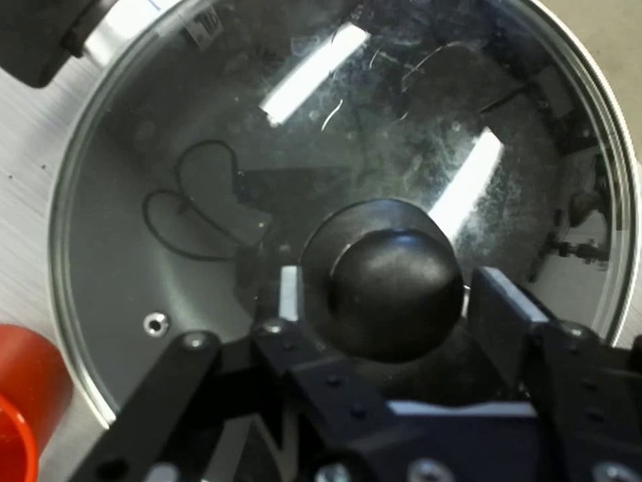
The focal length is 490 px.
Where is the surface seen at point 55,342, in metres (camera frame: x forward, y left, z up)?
(0.305, 0.169, -0.065)

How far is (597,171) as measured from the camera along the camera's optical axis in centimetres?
21.5

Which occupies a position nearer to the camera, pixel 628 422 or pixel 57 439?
pixel 628 422

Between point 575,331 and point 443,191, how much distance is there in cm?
9.4

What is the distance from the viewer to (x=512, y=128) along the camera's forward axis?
0.210 metres

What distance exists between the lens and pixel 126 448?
3.23 inches

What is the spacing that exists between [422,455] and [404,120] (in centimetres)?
15.2

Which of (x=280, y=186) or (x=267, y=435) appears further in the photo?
(x=280, y=186)

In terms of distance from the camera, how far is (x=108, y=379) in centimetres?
19.6

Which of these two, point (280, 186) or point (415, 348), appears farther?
point (280, 186)

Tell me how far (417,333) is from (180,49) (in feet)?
0.443

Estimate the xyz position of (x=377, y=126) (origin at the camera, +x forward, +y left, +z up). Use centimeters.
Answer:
(20.1, -2.3, 4.7)

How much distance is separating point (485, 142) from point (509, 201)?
0.028 m

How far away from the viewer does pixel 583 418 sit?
8.9cm

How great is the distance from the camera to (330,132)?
7.83 inches

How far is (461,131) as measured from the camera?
206 mm

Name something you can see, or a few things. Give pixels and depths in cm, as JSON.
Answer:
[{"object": "dark knob", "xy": [403, 268], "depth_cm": 15.9}]

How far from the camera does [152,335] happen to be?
0.662ft
